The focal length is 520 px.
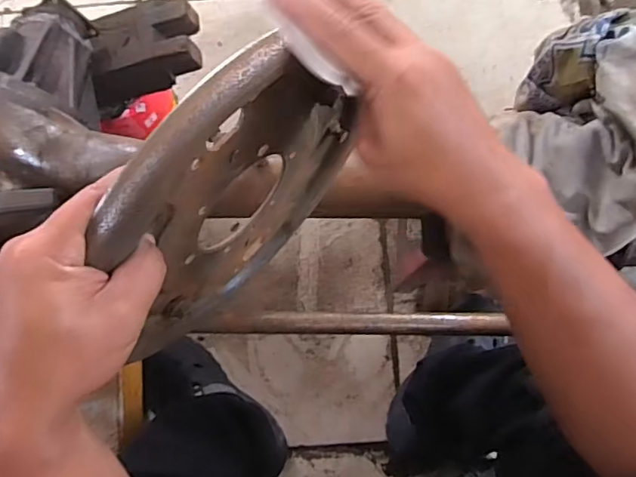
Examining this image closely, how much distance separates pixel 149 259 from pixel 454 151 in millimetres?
172

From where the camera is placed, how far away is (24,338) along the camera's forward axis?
0.24 metres

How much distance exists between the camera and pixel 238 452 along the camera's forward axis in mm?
615

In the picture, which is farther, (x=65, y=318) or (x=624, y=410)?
(x=624, y=410)

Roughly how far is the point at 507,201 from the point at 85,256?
0.22 m

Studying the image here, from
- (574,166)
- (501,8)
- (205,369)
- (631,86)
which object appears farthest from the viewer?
(501,8)

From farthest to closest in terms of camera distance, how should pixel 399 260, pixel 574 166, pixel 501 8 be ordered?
pixel 501 8 → pixel 399 260 → pixel 574 166

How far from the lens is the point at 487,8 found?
929 mm

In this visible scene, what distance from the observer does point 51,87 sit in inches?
23.53

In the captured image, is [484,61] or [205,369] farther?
[484,61]

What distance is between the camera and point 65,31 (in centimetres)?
64.4

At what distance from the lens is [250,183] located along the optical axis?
0.54 m

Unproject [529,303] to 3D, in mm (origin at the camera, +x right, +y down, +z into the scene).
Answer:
(120, 37, 295)

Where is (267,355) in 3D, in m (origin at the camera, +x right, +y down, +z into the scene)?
(-0.080, 0.185, 0.821)

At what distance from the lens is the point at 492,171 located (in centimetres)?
27.7

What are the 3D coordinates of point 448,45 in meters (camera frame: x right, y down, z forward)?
(0.233, -0.345, 0.926)

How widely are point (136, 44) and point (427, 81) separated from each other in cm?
57.4

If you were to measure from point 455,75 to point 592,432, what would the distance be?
22.4 centimetres

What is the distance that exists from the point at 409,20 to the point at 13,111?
0.69m

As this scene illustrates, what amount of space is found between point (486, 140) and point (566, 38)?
0.29 m

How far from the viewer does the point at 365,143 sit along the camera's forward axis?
0.944 feet

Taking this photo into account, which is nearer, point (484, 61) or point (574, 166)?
point (574, 166)

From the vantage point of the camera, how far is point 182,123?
245 mm
